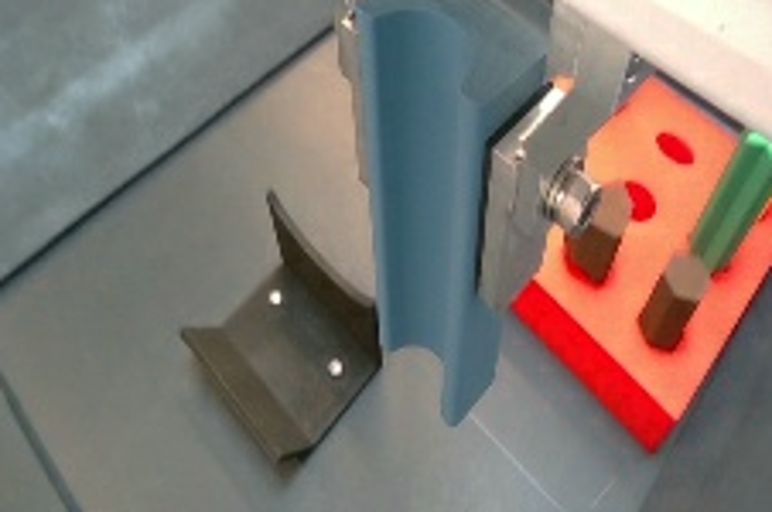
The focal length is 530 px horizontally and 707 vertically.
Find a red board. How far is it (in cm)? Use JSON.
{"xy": [667, 151], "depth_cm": 50.3}
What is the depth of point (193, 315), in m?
0.465
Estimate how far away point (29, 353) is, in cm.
44.7
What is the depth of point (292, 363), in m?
0.440
